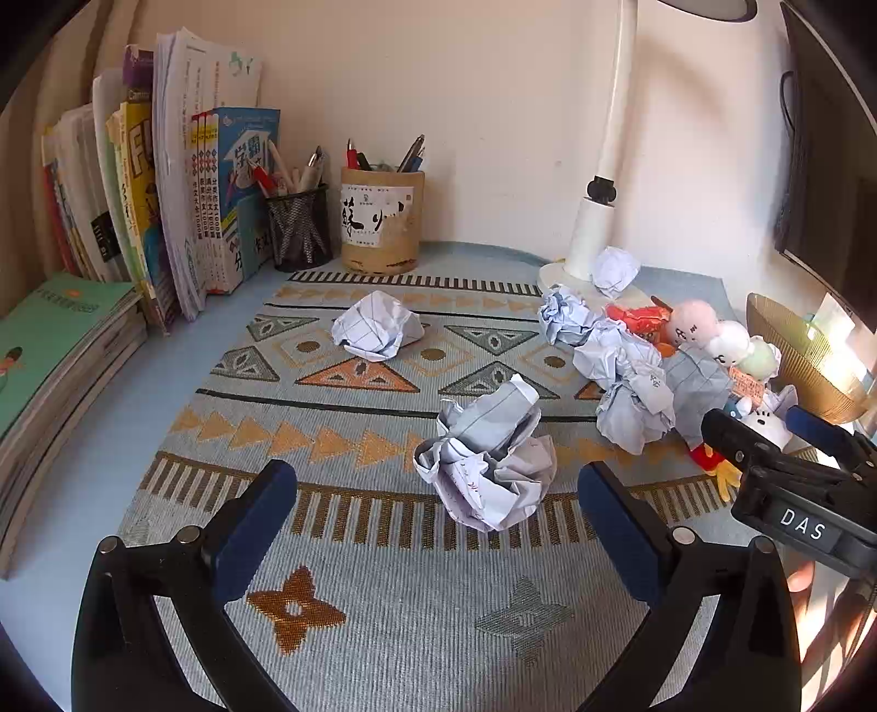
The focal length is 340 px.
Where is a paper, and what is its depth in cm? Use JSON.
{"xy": [376, 327], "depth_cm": 24.1}
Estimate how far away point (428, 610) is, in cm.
11.6
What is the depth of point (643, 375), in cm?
17.9
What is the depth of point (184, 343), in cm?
24.9
